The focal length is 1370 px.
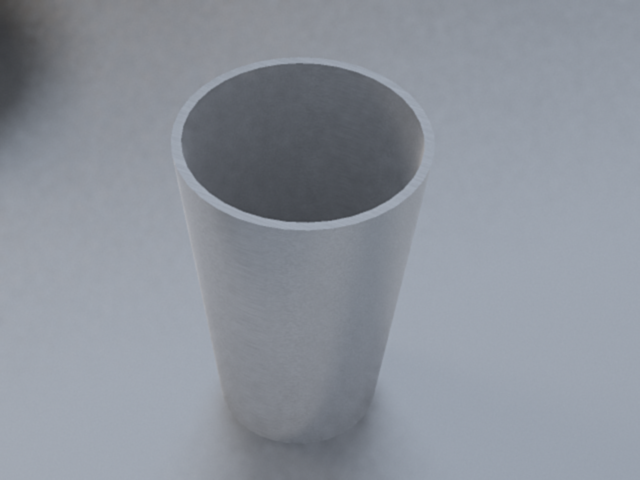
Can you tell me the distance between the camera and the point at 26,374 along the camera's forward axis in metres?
0.48

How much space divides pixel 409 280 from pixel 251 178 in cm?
9.6

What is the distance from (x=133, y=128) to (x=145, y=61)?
4.6 cm

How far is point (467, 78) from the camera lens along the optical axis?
1.998 feet

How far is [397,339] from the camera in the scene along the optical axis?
0.50 meters

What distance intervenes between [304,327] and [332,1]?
0.27 m

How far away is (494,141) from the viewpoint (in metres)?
0.58

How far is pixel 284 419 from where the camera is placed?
454 millimetres

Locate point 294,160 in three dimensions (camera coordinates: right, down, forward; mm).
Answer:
(-8, -26, 453)

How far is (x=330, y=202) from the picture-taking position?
0.46 m

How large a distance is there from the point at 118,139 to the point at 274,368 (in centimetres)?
17.9

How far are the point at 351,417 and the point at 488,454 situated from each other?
0.157 feet

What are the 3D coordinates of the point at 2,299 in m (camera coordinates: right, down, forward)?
(-0.118, 0.022, 0.509)

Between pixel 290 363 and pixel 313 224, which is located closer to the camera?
pixel 313 224

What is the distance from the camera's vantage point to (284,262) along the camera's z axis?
1.275 feet

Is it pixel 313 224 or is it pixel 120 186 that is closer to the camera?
pixel 313 224

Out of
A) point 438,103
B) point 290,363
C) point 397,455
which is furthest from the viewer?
point 438,103

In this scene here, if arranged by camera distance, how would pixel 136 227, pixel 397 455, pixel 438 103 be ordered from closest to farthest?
pixel 397 455
pixel 136 227
pixel 438 103

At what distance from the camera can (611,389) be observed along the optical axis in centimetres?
48.5

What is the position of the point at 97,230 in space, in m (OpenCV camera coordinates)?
(-0.087, -0.004, 0.536)

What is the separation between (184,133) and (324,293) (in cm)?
6.4

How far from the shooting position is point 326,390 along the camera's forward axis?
44.2 centimetres
